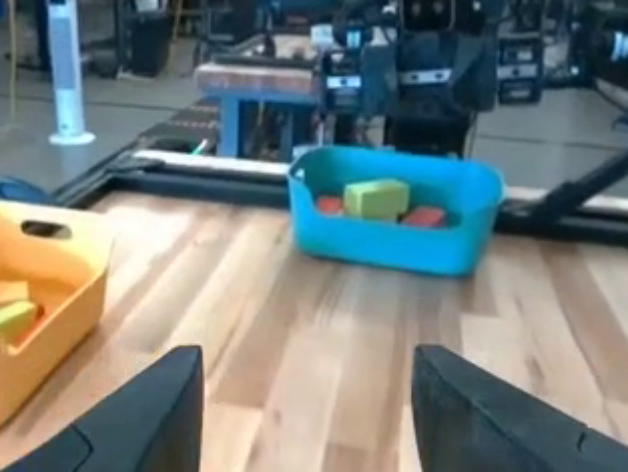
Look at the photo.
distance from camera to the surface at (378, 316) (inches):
21.6
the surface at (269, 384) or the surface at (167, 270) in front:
surface at (269, 384)
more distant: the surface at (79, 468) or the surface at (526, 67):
surface at (526, 67)
